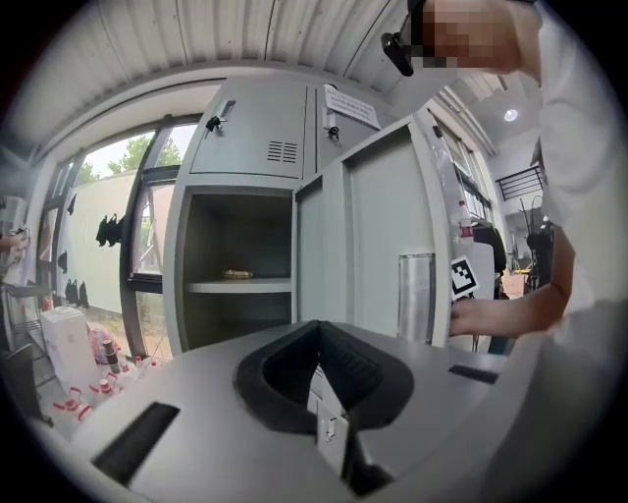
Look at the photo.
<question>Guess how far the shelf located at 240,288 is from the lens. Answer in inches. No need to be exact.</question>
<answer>12 in.</answer>
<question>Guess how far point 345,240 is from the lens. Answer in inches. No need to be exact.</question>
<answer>8 in.</answer>
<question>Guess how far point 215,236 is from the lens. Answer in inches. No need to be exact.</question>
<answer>18 in.</answer>
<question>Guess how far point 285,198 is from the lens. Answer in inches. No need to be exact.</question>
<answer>13 in.</answer>
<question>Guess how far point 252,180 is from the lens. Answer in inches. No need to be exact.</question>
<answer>11 in.</answer>
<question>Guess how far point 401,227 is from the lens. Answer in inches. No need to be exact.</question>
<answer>6 in.</answer>
